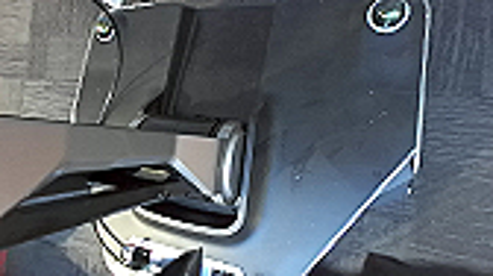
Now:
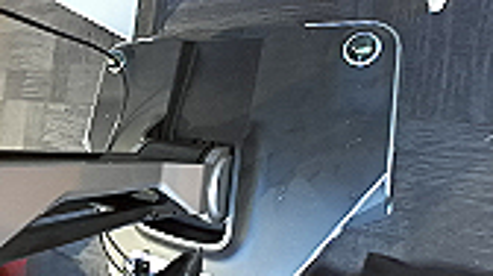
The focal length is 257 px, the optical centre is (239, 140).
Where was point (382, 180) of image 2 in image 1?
[412, 156]
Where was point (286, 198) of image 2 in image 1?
[303, 177]
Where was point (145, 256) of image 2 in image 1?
[145, 245]
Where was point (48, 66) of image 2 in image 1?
[24, 38]
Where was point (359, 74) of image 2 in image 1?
[384, 42]
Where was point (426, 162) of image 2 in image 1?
[435, 139]
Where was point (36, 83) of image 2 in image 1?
[11, 58]
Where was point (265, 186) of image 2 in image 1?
[280, 165]
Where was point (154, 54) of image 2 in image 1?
[148, 22]
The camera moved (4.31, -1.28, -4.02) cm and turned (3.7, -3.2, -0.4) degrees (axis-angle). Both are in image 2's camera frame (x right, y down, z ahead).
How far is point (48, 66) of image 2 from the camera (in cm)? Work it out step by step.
Match in image 1: (24, 38)
Lens distortion: small
With the camera's turn undone = (24, 38) rotated by (-3.7, 3.2, 0.4) degrees = (52, 59)
Parallax in y = 59 - 66 = -7 px, too small to triangulate
Depth by eye ≈ 116.7 cm
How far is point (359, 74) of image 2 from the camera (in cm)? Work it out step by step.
Match in image 1: (384, 42)
Lens distortion: small
With the camera's turn undone = (384, 42) rotated by (-3.7, 3.2, 0.4) degrees = (401, 59)
Parallax in x = 401 - 359 = 42 px
Pixels from centre = 401 - 239 = 162 px
Depth = (focal length * move right - pixels from centre * move ahead) / parallax = (257 * 4.31 - 162 * (-4.02)) / 42 = (1107.67 - (-651.24)) / 42 = 1758.91 / 42 = 41.9 cm
